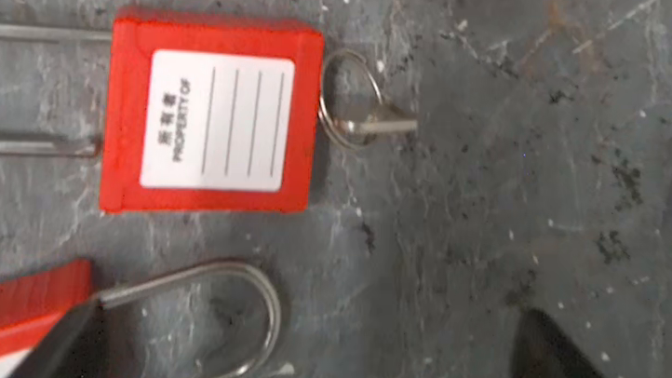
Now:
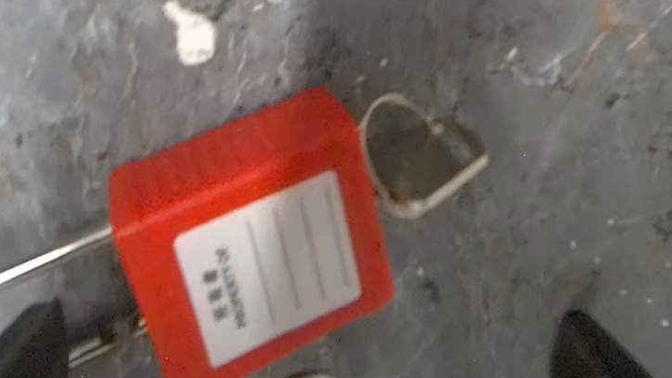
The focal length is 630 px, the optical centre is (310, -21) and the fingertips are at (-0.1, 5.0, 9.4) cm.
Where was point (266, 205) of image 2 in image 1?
[232, 62]
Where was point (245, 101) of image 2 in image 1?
out of view
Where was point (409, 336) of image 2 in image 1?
[341, 276]
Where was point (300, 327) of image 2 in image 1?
[223, 190]
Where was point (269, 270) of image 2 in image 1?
[215, 123]
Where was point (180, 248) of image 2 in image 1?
[156, 60]
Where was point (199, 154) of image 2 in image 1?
[178, 19]
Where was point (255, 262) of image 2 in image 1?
[207, 108]
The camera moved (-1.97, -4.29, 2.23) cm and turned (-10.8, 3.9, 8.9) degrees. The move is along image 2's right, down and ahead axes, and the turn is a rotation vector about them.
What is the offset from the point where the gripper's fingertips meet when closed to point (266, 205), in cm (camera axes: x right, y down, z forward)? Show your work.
Match in image 1: (232, 62)
Lens distortion: small
Without the rotation = (232, 62) rotated by (10.8, -3.9, -8.9) degrees = (194, -42)
Shift in y = -42 - 205 = -247 px
Pixels from centre = -42 - (-21) = -21 px
Depth = (focal length * move down - pixels from centre * move ahead) / shift = (630 * (-4.29) - (-21) * 2.23) / (-247) = (-2702.7 - (-46.83)) / (-247) = -2655.87 / (-247) = 10.8 cm
Right of the camera: about -0.7 cm
Down from the camera: about 3.6 cm
Offset = (right, down, depth) - fingertips = (-0.7, 3.6, 10.8) - (-0.1, 5.0, 9.4) = (-0.6, -1.4, 1.4) cm
Is that point where the fingertips would close? no
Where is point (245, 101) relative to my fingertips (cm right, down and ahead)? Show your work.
Match in image 1: out of view, so can't triangulate
Depth: about 12.7 cm
Right of the camera: about -1.3 cm
Down from the camera: about 2.3 cm
Offset = (right, down, depth) - fingertips = (-1.3, 2.3, 12.7) - (-0.1, 5.0, 9.4) = (-1.2, -2.7, 3.3) cm
Is that point where the fingertips would close? no
